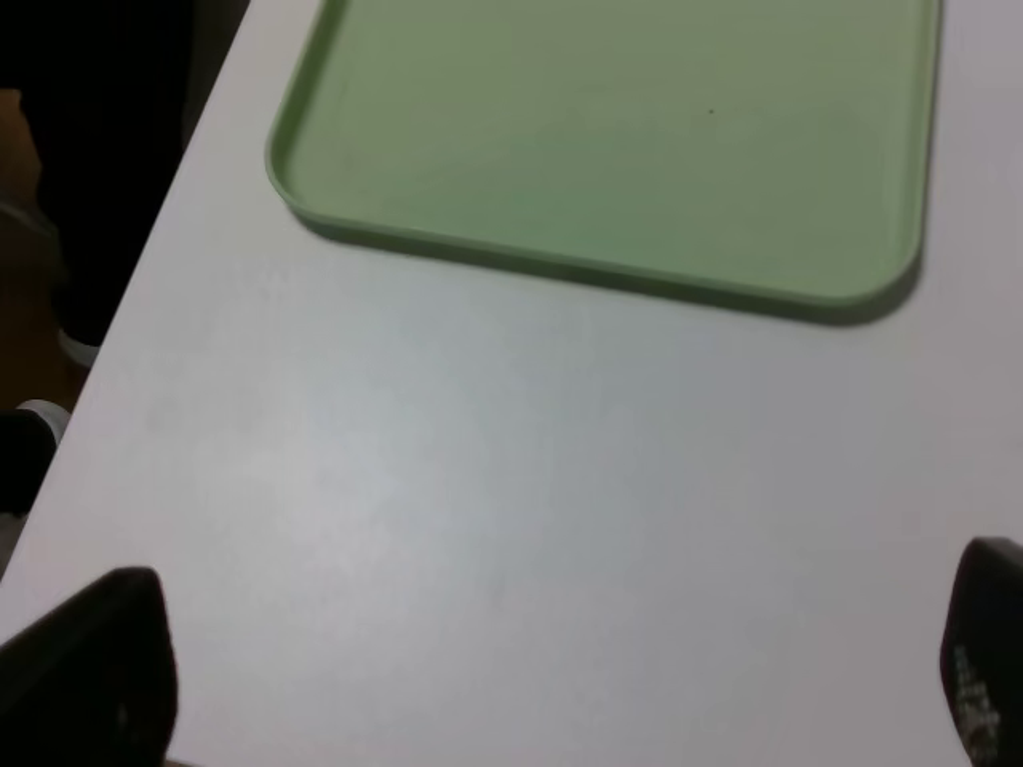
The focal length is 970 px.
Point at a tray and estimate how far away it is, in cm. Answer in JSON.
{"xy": [708, 151], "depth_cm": 39.8}
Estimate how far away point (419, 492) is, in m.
0.350
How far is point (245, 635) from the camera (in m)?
0.334
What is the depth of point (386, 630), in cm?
33.1
